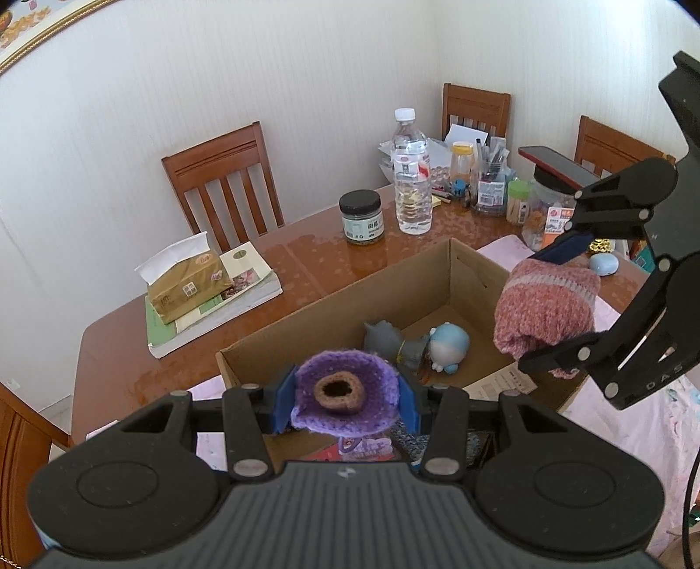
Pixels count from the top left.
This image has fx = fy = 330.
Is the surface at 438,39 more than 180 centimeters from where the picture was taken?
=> No.
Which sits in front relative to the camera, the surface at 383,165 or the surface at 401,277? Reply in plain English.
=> The surface at 401,277 is in front.
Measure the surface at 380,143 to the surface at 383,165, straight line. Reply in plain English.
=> The distance is about 10.9 centimeters.
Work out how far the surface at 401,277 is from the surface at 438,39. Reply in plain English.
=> My estimate is 147.9 centimeters.
